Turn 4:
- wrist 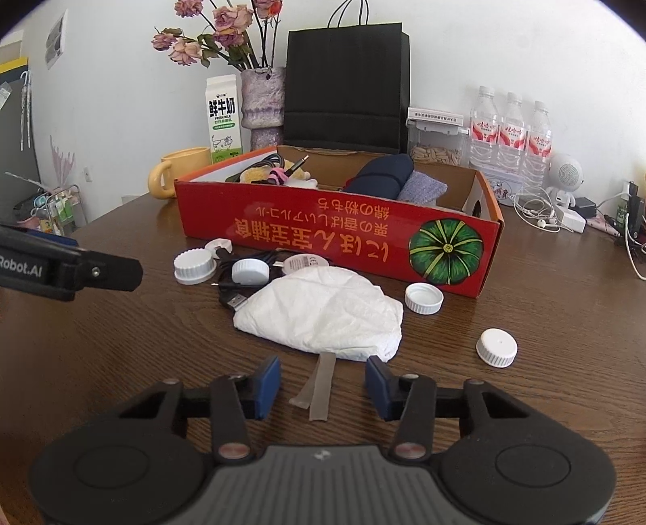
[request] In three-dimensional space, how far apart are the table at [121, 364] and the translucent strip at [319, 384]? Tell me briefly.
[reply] My estimate is 13.8 centimeters.
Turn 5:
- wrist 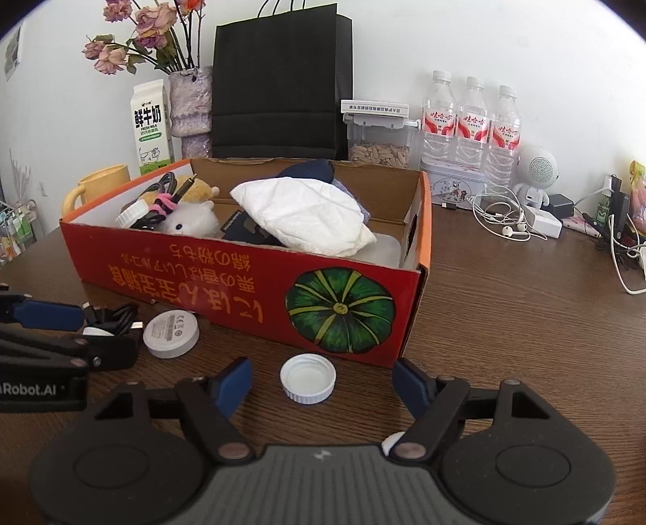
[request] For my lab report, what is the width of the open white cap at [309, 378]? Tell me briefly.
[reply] About 3.0 centimeters.
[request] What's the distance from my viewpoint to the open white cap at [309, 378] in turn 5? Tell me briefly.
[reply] The camera is 15.9 centimeters from the open white cap at [309, 378] in turn 5.
